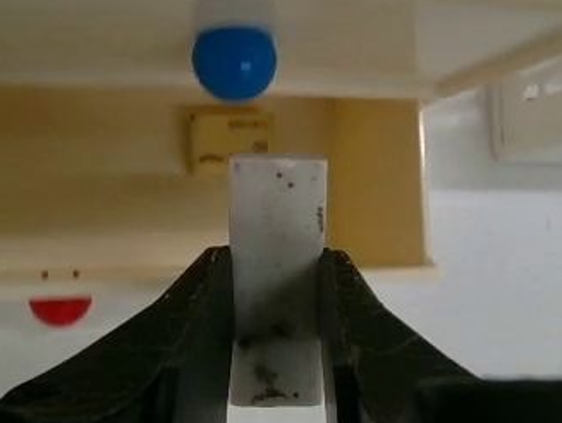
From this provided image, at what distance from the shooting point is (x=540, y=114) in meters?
0.278

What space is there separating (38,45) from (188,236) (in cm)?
12.5

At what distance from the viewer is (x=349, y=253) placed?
0.831 ft

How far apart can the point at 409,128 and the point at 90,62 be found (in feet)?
0.342

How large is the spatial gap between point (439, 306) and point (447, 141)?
7.4 cm

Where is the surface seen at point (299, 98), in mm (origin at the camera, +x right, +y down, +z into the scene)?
(8, -45, 268)

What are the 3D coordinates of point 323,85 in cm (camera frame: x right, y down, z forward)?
(1.2, -3.6, 19.2)

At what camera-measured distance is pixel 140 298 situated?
25.7 centimetres

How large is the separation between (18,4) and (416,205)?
13.4 cm

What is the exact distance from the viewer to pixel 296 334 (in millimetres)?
141

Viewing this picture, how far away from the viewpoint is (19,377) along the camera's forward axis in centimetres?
24.4

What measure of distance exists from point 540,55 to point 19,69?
0.422ft

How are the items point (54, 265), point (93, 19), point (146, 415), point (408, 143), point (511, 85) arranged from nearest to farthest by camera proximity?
1. point (146, 415)
2. point (93, 19)
3. point (408, 143)
4. point (54, 265)
5. point (511, 85)

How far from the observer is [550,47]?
15.6 centimetres

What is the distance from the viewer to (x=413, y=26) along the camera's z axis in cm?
14.4

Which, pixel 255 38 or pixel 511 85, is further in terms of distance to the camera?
pixel 511 85

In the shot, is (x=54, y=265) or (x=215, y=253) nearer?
(x=215, y=253)

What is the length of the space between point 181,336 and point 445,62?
0.365 ft

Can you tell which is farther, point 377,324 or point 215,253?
point 215,253

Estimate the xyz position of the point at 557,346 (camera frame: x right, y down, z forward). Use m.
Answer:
(0.130, 0.063, 0.313)

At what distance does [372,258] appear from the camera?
238mm

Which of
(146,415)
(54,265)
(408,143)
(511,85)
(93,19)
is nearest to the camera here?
(146,415)

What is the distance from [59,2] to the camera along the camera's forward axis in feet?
0.401
